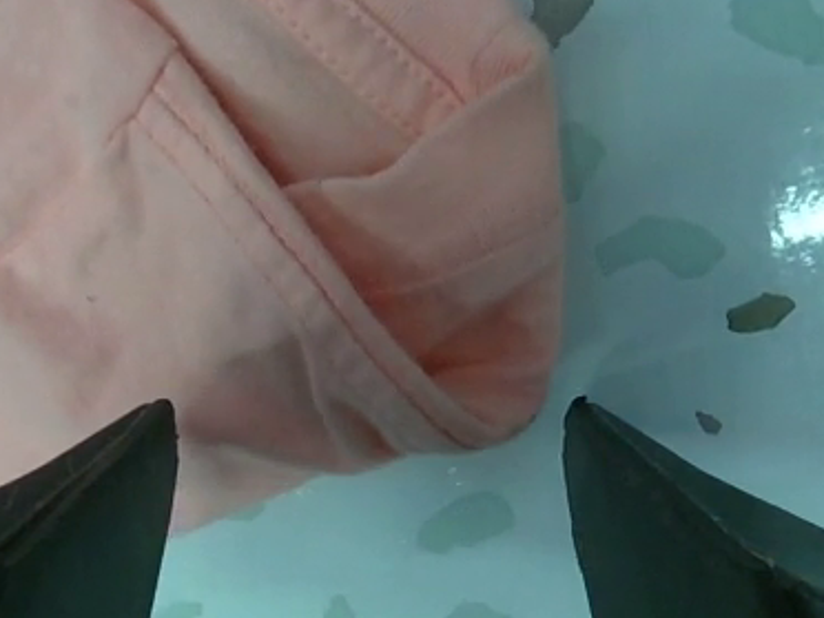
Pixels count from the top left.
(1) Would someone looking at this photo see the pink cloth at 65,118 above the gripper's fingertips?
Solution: Yes
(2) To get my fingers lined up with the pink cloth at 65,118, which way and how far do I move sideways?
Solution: Left: 5.3 centimetres
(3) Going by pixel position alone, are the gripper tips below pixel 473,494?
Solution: No
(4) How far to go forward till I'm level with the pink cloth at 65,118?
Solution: 4.2 centimetres
